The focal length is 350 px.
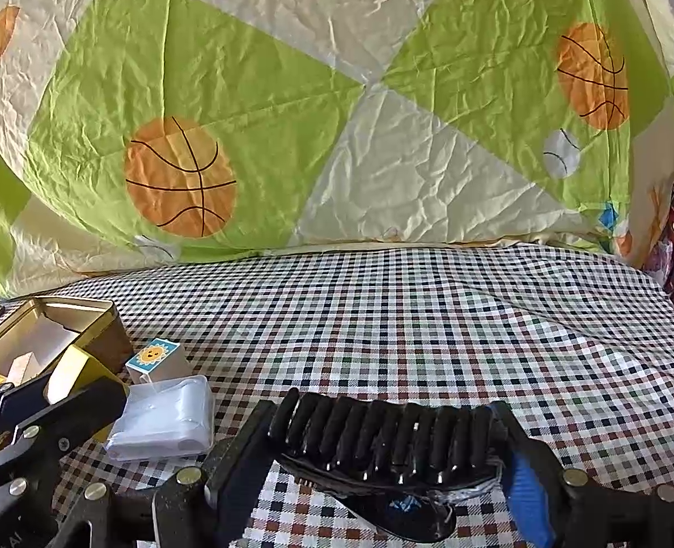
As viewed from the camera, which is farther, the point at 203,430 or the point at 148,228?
the point at 148,228

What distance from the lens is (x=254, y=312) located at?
336 millimetres

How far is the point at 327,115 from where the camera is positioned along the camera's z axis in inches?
14.34

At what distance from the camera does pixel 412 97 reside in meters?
0.354

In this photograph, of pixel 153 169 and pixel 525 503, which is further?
pixel 153 169

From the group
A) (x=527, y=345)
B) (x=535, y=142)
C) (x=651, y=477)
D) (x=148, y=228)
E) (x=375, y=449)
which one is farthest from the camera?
(x=148, y=228)

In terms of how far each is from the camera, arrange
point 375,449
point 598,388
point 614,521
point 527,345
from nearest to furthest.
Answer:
point 614,521, point 375,449, point 598,388, point 527,345

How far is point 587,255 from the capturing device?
364mm

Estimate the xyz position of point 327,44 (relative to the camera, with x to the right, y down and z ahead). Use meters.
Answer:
(-0.019, -0.258, 0.330)

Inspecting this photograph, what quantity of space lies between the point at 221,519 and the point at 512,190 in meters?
0.443

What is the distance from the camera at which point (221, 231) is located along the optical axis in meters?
0.418

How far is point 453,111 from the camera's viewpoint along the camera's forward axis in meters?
0.359

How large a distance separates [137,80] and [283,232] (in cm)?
28.4

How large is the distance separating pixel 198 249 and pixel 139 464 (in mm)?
313

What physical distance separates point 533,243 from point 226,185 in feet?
1.317

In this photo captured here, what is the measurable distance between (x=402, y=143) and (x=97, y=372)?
36.5 centimetres

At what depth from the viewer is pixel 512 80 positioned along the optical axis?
1.106ft

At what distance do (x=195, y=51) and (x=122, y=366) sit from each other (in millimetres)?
347

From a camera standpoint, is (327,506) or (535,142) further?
(535,142)

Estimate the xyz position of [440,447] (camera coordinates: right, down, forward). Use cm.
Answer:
(2.6, 4.5, 8.0)

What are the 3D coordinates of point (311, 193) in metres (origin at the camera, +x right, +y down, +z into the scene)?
(-0.031, -0.095, 0.401)

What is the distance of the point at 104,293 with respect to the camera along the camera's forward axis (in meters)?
0.423

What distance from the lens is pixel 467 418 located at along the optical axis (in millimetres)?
85
